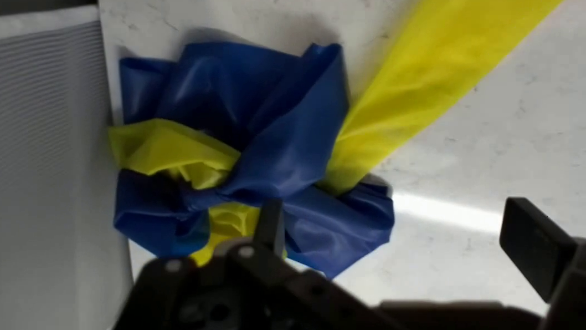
Estimate depth: the grey panel at (23, 171). Tell me briefly. Answer: Its depth is about 23.0 centimeters.
Estimate depth: the spot at (73, 239). Tell me briefly. Answer: Its depth is about 29.8 centimeters.
Estimate depth: the spot at (323, 195). Tell me briefly. Answer: Its depth is about 28.8 centimeters.
Estimate depth: the spot at (286, 0). Tell me briefly. Answer: Its depth is about 24.3 centimeters.
